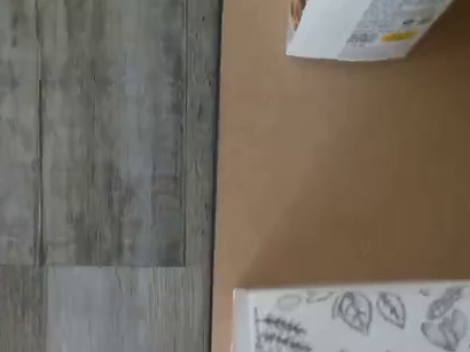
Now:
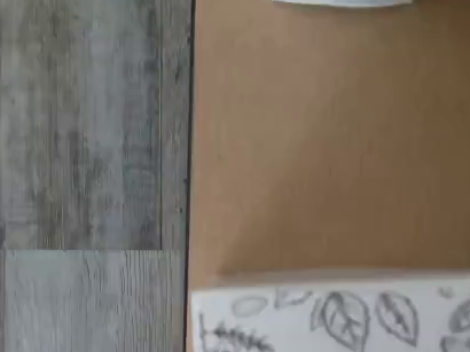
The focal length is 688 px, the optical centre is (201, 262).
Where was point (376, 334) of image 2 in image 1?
[377, 321]
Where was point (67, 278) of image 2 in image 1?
[101, 291]
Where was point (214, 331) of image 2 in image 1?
[265, 320]
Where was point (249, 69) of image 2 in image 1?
[266, 113]
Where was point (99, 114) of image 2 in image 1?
[131, 147]
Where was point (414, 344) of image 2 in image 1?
[403, 327]
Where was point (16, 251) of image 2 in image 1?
[57, 267]
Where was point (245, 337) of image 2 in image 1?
[286, 323]
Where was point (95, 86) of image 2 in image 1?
[128, 123]
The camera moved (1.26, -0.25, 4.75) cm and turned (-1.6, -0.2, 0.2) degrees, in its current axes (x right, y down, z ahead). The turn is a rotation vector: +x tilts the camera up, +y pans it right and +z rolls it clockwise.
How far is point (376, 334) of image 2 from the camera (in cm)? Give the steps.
Same point in image 1: (377, 321)
Lens distortion: small
Corrected for the turn = (377, 321) rotated by (1.6, 0.2, -0.2) degrees = (379, 301)
Shift in y = 301 − 334 = -33 px
Pixels from centre = 301 − 262 = 39 px
Depth = (focal length × move down − pixels from centre × move ahead) / shift = (688 × (-0.25) − 39 × 4.75) / (-33) = (-172 − 185.25) / (-33) = -357.25 / (-33) = 10.8 cm
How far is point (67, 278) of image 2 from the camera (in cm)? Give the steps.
Same point in image 1: (101, 291)
Lens distortion: small
Corrected for the turn = (101, 291) rotated by (1.6, 0.2, -0.2) degrees = (104, 272)
Shift in x = 104 − 67 = 37 px
Pixels from centre = 104 − 201 = -97 px
Depth = (focal length × move right − pixels from centre × move ahead) / shift = (688 × 1.26 − (-97) × 4.75) / 37 = (866.88 − (-460.75)) / 37 = 1327.63 / 37 = 35.9 cm
